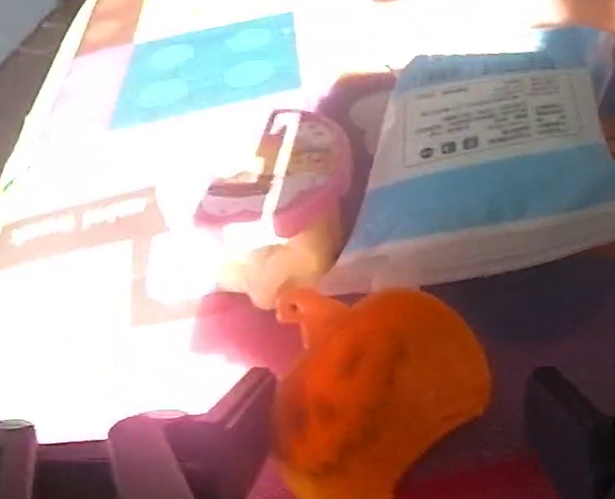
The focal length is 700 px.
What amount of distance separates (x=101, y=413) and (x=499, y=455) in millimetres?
112

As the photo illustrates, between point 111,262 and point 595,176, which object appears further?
point 111,262

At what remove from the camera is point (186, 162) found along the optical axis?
0.289 meters

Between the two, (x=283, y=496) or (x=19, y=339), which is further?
(x=19, y=339)

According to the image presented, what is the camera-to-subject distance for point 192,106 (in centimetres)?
32.3

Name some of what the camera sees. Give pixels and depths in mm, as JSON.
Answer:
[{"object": "pink-lidded cup", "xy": [282, 173], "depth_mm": 193}, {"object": "orange pumpkin", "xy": [381, 397], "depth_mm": 139}]

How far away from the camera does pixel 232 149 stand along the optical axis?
0.288 meters

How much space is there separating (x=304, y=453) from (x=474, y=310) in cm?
8.0

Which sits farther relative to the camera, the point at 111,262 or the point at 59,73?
the point at 59,73

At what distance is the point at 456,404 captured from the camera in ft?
0.478

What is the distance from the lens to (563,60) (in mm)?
205

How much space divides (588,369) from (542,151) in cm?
5.9

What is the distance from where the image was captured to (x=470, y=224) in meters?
0.174

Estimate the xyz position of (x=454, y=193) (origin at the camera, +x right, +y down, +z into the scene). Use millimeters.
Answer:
(38, -14, 178)

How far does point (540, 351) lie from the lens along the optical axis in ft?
0.597

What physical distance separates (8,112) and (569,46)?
1627 mm

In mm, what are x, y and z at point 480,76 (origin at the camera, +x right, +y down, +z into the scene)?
(51, -52, 202)

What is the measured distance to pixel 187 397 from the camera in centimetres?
19.5
